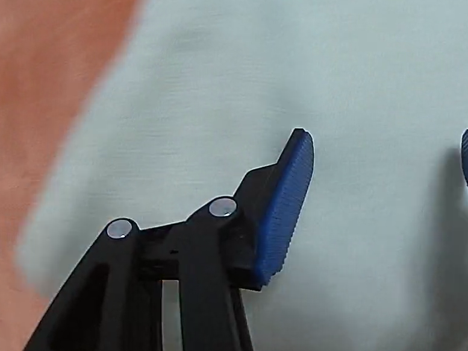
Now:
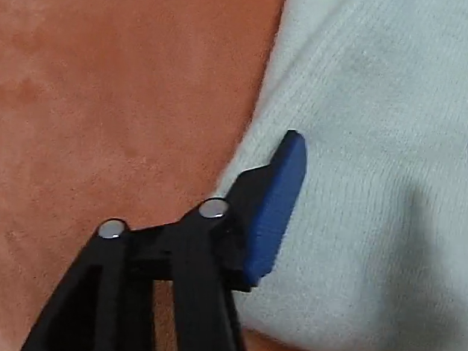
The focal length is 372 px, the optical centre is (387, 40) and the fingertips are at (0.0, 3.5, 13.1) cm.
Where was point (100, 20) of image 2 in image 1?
[7, 59]
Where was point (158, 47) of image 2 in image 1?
[46, 73]
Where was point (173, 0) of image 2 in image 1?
[59, 26]
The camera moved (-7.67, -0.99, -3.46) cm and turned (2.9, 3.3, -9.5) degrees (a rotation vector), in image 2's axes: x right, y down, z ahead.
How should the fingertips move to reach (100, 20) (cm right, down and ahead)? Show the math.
Same point in image 1: (7, 59)
Lens distortion: too large to triangulate
Estimated depth: about 14.7 cm
Right of the camera: about -14.6 cm
Down from the camera: about -1.0 cm
Offset = (right, down, depth) - fingertips = (-14.6, -1.0, 14.7) - (0.0, 3.5, 13.1) = (-14.6, -4.5, 1.6) cm
Would the fingertips close on that exact spot? no
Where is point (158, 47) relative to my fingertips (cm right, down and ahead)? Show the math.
Same point in image 1: (46, 73)
Lens distortion: too large to triangulate
Estimated depth: about 15.5 cm
Right of the camera: about -11.1 cm
Down from the camera: about 0.4 cm
Offset = (right, down, depth) - fingertips = (-11.1, 0.4, 15.5) - (0.0, 3.5, 13.1) = (-11.1, -3.1, 2.4) cm
Would the fingertips close on that exact spot? no
